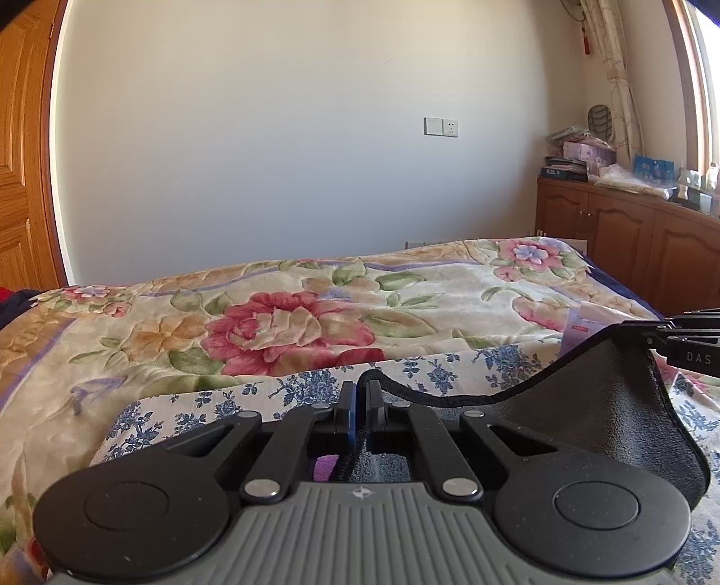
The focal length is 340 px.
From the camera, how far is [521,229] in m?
1.657

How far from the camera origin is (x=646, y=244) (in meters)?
0.938

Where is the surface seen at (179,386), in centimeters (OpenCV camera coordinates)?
(-21.5, 8.7, 34.4)

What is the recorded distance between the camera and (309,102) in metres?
1.230

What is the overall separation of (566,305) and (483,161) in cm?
120.6

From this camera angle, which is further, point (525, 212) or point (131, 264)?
point (525, 212)

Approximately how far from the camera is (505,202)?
5.178 feet

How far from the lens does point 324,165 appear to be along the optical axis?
4.459 feet

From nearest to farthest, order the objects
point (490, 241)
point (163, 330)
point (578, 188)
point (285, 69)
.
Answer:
point (163, 330), point (490, 241), point (285, 69), point (578, 188)

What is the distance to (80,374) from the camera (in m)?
0.357

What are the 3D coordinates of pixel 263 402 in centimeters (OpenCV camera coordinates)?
(-10.0, 9.2, 32.0)

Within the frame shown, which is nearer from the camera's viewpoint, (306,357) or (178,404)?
(178,404)

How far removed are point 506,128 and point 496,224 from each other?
524mm

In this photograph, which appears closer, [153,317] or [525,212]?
[153,317]

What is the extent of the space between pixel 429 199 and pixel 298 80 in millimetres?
825

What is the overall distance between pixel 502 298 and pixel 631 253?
96.6 cm

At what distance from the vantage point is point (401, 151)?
54.85 inches

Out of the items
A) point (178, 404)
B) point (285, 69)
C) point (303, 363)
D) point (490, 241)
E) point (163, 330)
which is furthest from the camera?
point (285, 69)

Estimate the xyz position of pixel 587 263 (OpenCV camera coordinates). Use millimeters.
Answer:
(618, -135, 768)

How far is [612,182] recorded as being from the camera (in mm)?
1029

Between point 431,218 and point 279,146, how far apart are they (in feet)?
2.560

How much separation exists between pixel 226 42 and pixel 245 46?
0.097 meters

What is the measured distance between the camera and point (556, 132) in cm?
143.4
